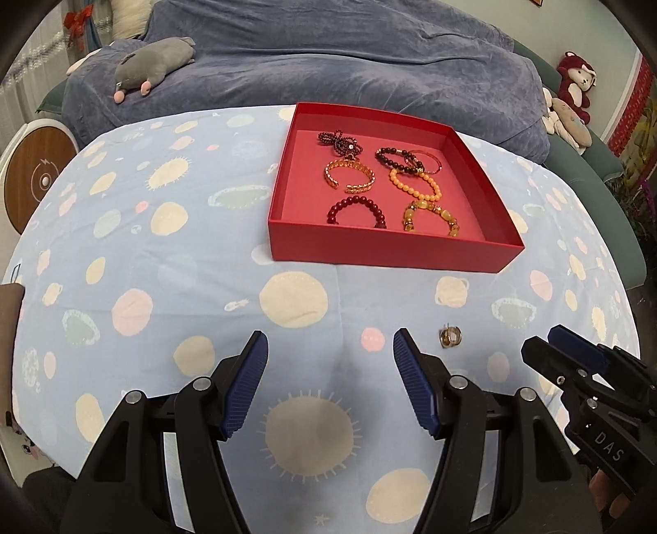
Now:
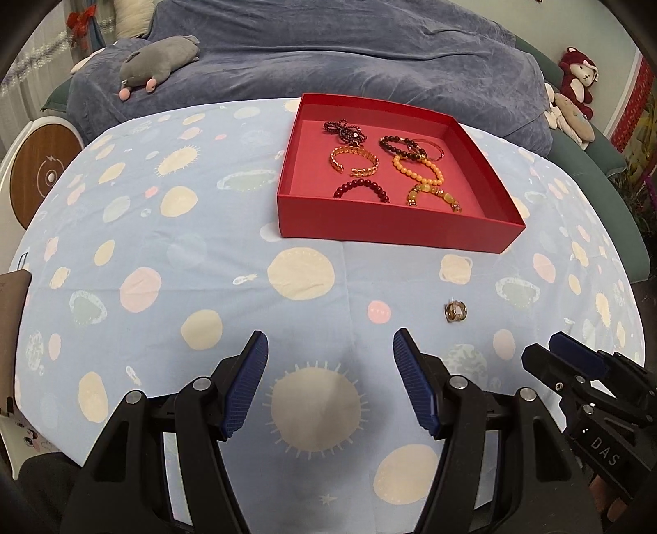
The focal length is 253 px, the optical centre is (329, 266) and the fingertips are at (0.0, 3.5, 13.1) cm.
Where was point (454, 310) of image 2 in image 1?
[449, 336]
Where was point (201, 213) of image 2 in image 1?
[191, 232]
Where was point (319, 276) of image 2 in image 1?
[312, 302]
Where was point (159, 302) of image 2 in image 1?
[151, 326]
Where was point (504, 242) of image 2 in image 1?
[501, 262]
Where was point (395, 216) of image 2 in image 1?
[391, 240]
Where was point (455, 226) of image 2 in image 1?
[453, 249]
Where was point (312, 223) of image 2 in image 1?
[305, 246]
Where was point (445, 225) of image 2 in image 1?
[442, 248]
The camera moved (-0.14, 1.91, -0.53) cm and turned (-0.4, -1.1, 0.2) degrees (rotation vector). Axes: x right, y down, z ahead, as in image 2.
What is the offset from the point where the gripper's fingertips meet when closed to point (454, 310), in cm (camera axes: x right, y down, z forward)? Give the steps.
Match in image 1: (449, 336)
Lens distortion: too large to triangulate
Depth ≈ 19.3 cm
Right of the camera ≈ 10.6 cm
Down from the camera ≈ 3.7 cm
Offset = (right, down, depth) − fingertips = (10.6, 3.7, 19.3) − (0.0, 3.5, 13.1) = (10.6, 0.2, 6.2) cm
Is that point where the fingertips would close? no
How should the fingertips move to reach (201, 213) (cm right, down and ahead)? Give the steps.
Match in image 1: (191, 232)
Lens distortion: too large to triangulate
Depth ≈ 23.0 cm
Right of the camera ≈ -13.0 cm
Down from the camera ≈ -5.4 cm
Offset = (right, down, depth) − fingertips = (-13.0, -5.4, 23.0) − (0.0, 3.5, 13.1) = (-13.0, -8.9, 9.9) cm
Is that point where the fingertips would close? no
